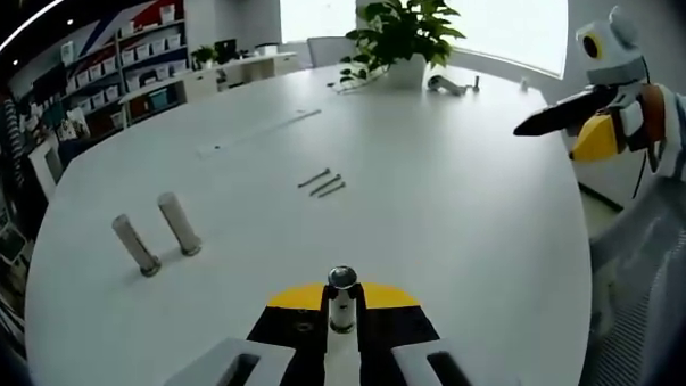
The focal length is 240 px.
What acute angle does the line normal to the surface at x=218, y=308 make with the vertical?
0°
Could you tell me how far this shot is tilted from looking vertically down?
53°
